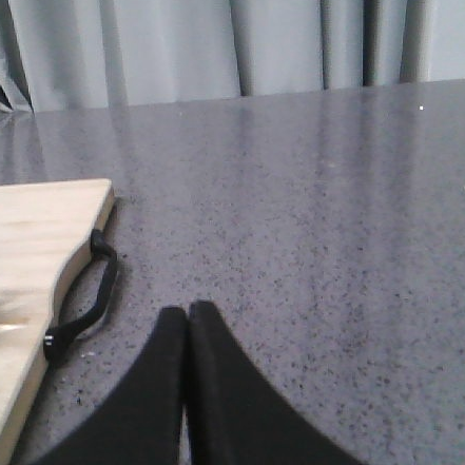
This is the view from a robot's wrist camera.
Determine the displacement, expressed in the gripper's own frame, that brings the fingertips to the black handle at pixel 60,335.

Left: 6.1cm / down: 7.3cm / forward: 10.7cm.

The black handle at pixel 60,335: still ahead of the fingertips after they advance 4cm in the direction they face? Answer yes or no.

Yes.

